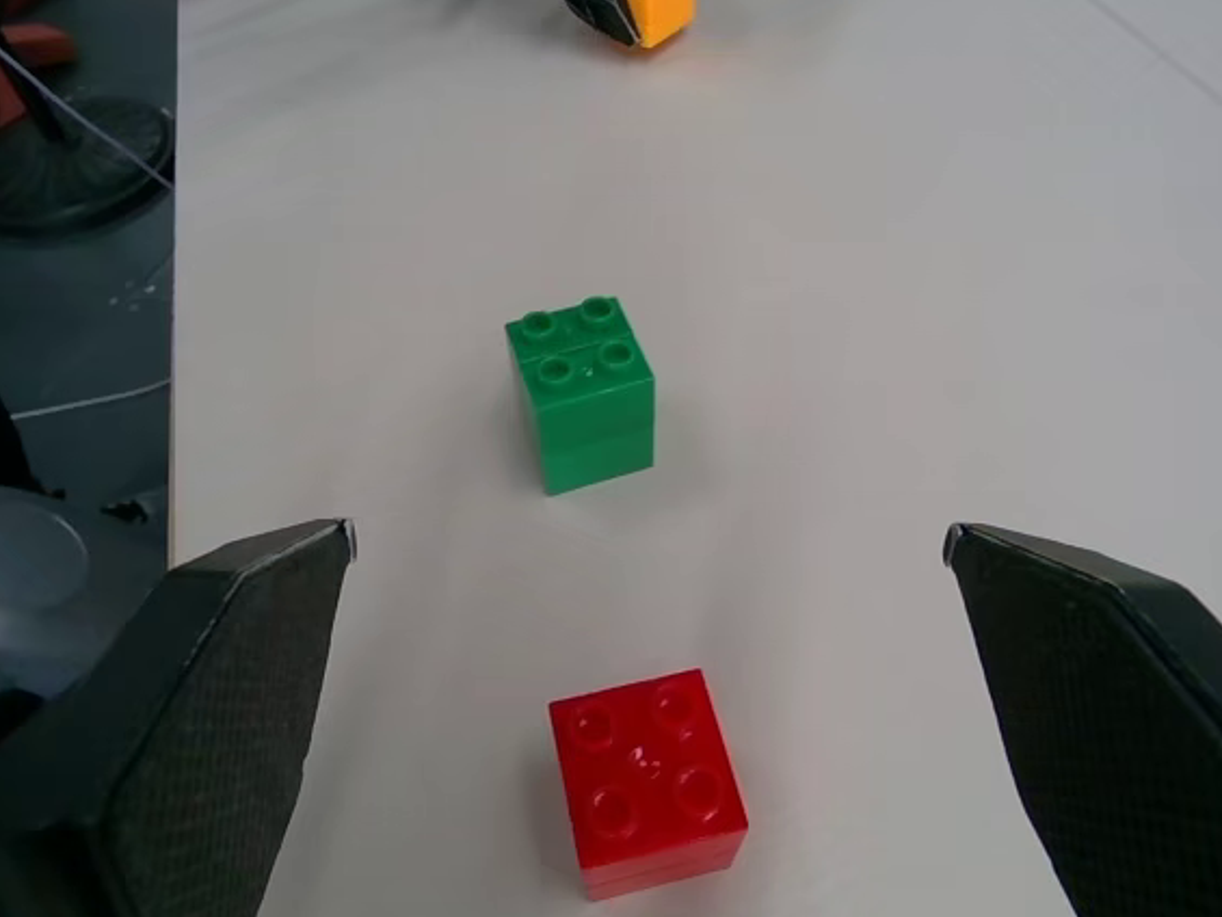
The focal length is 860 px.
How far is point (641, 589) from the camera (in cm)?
21.1
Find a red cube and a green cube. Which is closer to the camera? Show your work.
Red cube: pixel (656, 803), depth: about 14.8 cm
Green cube: pixel (578, 360), depth: about 20.6 cm
Comparison: 14.8 < 20.6
Answer: red cube
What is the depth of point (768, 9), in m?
0.368
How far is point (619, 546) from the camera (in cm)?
21.9
